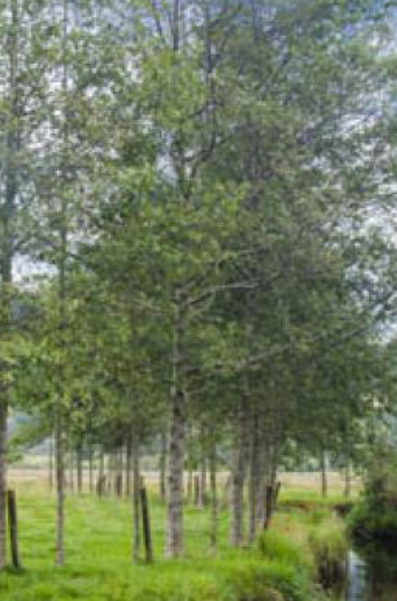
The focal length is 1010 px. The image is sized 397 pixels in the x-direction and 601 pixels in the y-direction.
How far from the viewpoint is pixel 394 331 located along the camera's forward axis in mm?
31075

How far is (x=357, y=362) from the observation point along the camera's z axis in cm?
3072

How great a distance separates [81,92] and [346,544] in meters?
30.1

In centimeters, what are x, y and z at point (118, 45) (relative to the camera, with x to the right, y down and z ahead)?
(-196, -619, 2475)

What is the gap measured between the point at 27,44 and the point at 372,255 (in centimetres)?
1268

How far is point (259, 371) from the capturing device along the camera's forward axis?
31973mm

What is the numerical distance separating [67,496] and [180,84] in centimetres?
3645

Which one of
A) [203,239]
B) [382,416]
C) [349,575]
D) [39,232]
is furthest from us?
[349,575]

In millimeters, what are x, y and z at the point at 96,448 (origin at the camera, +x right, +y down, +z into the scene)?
(-7180, 10422, 70500)

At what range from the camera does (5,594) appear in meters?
19.5

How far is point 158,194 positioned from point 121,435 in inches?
1057

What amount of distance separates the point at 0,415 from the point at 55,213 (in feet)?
15.7

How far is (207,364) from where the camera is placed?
2793 centimetres

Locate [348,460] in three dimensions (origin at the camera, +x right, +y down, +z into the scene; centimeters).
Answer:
(518, 557, 3544)

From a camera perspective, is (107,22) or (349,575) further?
(349,575)

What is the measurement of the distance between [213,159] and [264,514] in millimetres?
17224

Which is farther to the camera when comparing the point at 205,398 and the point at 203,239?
the point at 205,398

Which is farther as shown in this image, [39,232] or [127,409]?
[127,409]

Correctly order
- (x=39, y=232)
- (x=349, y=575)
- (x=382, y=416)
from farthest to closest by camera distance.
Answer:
(x=349, y=575) → (x=382, y=416) → (x=39, y=232)

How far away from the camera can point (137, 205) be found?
25.3 meters

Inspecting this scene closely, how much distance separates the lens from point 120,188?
24.0m

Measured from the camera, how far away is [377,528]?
2260 inches

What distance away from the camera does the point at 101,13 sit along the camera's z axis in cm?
2782
